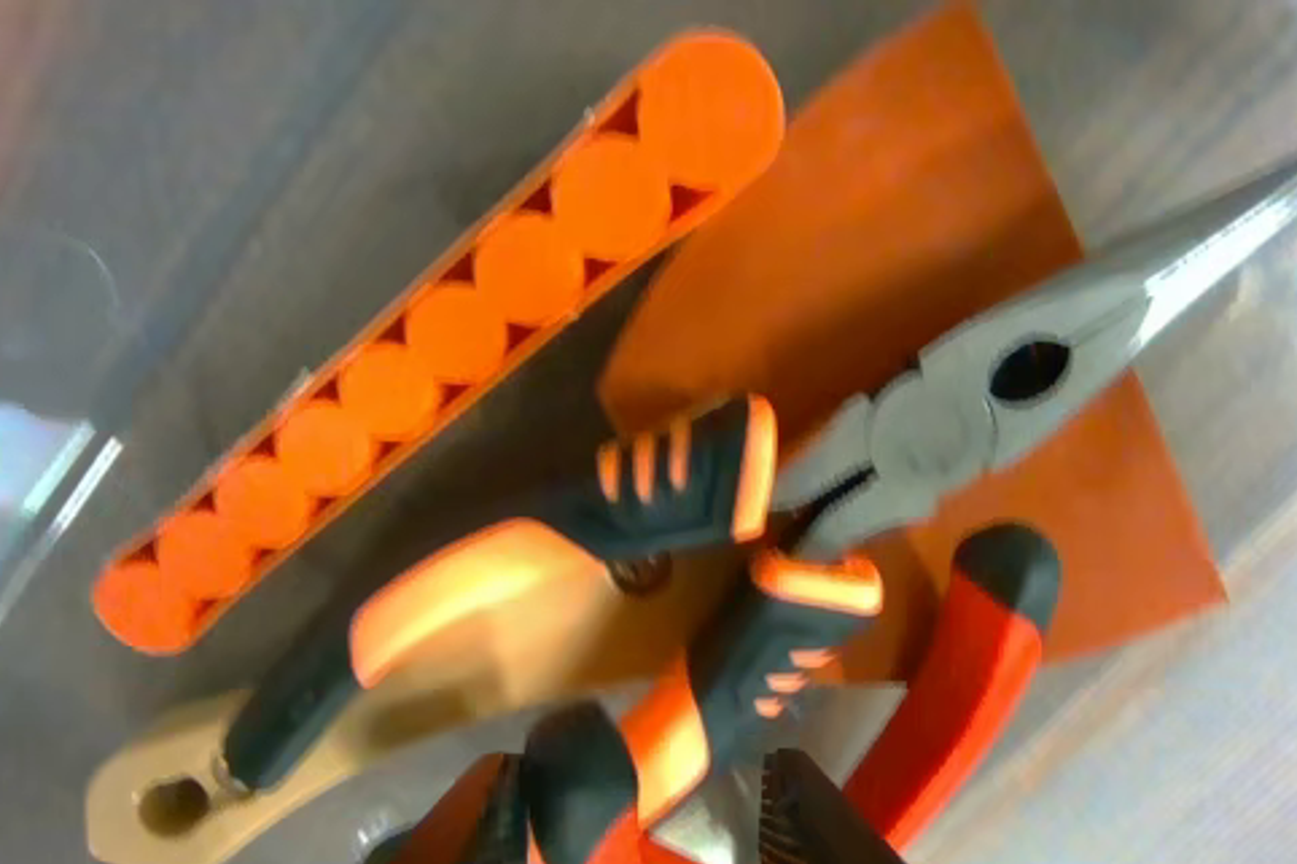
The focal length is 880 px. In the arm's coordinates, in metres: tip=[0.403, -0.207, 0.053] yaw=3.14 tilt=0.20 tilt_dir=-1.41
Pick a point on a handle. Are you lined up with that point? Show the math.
Handle: pixel (967, 682)
Where the gripper would land: (651, 660)
Offset right in the image ≈ 0.045 m
Offset up in the image ≈ -0.001 m
Image right, in the arm's axes = (cos(yaw), sin(yaw)) = (cos(3.14), sin(3.14)) = (-1.000, 0.002)
Image up, in the arm's axes = (-sin(yaw), cos(yaw)) = (-0.002, -1.000)
Move = offset right × image right + offset up × image up = 0.045 × (-1.000, 0.002) + (-0.001) × (-0.002, -1.000) = (-0.045, 0.001) m
Target = tip + move = (0.403, -0.207) + (-0.045, 0.001) = (0.358, -0.206) m
Length of the move = √((-0.045)² + 0.001²) = 0.045 m
Lined up (within 0.02 m)? 0.045 ≥ 0.02, so no
